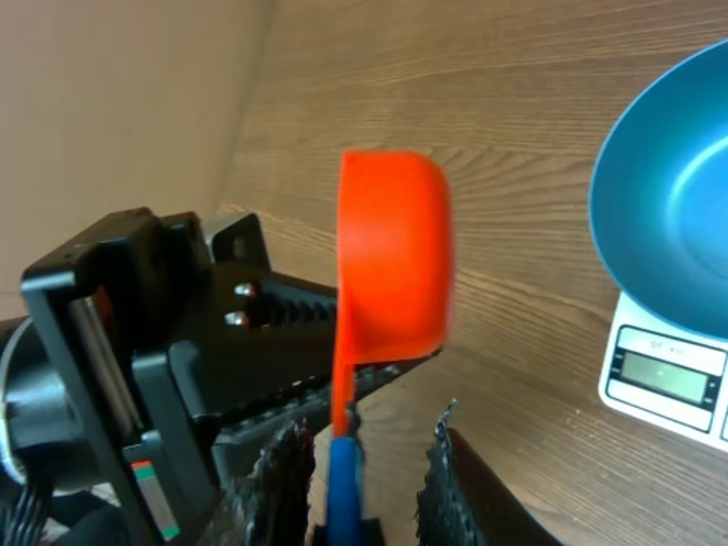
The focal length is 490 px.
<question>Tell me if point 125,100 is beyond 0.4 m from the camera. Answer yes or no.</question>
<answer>yes</answer>
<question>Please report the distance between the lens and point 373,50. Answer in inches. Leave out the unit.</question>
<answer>25.8</answer>
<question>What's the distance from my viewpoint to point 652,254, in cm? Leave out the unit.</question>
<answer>31.5</answer>
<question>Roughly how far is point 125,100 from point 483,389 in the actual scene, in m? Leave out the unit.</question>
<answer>0.694</answer>
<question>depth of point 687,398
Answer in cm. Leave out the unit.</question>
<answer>31.8</answer>
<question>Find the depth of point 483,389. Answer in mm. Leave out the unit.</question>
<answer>449</answer>
